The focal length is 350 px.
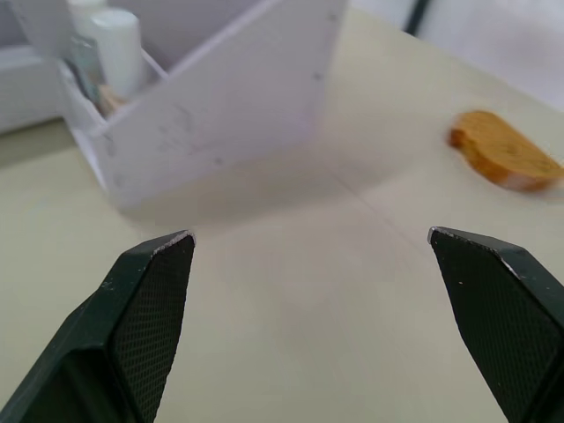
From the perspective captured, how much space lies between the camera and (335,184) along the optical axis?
0.301m

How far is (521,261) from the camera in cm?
7.0

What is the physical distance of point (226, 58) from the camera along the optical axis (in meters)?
0.223

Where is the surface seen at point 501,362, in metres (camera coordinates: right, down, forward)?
(0.044, 0.032, 0.070)

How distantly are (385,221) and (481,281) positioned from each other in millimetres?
205

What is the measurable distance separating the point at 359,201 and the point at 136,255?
239mm

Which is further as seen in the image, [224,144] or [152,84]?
[224,144]

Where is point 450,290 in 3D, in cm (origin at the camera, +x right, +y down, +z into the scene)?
(4.3, 2.2, 9.0)

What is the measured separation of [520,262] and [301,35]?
0.224 metres

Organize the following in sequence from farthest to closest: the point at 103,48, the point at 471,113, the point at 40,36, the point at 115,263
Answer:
the point at 471,113
the point at 40,36
the point at 103,48
the point at 115,263

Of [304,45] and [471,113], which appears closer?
[304,45]

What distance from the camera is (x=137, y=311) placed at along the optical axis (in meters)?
0.063

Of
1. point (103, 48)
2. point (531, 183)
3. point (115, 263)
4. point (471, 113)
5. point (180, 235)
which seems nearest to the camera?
point (115, 263)

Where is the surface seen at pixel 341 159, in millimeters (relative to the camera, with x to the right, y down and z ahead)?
(53, -44, 326)

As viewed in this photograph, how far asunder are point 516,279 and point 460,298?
2.3cm

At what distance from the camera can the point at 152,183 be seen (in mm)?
254

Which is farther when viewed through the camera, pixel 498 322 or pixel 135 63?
pixel 135 63

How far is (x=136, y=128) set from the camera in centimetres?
21.6

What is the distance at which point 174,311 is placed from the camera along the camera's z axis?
8.2 cm

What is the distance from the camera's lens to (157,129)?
22.6 centimetres

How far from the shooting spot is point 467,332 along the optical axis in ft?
0.273

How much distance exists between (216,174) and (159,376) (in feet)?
0.745

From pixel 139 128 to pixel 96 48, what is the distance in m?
0.059
